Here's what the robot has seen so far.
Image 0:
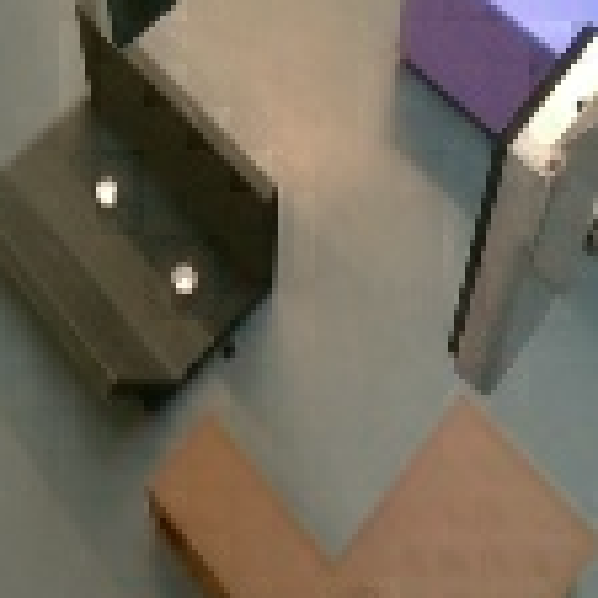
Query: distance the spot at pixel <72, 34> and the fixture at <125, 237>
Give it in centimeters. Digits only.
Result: 11.1
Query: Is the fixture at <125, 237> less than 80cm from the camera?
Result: Yes
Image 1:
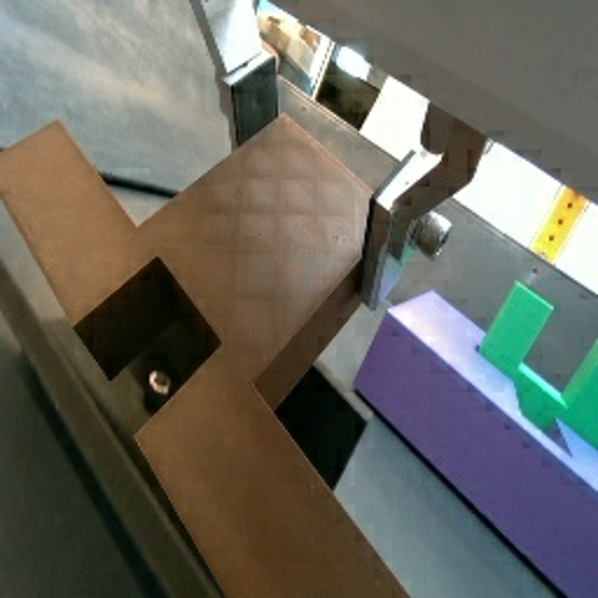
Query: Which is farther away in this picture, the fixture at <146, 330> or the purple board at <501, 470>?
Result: purple board
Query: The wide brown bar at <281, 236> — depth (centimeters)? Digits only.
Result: 12.8
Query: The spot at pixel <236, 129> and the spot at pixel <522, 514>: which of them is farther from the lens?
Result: spot at pixel <522, 514>
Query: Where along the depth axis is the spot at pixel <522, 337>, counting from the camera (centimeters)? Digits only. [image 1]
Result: 30.1
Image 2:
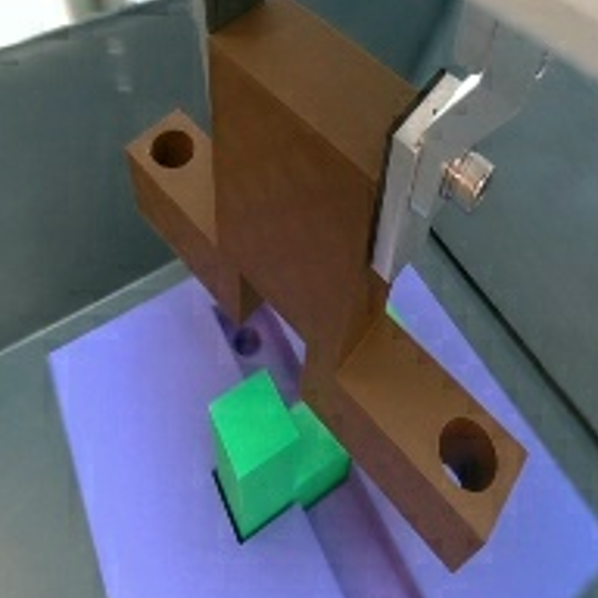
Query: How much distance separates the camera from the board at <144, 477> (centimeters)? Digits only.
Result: 25.7
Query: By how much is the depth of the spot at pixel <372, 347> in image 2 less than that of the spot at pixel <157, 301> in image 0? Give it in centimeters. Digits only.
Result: 17.0
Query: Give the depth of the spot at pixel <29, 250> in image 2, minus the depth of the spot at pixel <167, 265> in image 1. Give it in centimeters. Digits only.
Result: 20.8
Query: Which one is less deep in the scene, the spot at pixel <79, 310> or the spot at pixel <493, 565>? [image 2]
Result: spot at pixel <493, 565>
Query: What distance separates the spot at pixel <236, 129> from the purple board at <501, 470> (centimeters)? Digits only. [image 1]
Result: 21.5
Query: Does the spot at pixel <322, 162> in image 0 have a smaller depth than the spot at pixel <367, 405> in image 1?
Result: No
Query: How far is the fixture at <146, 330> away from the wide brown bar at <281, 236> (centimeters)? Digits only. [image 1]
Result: 5.6
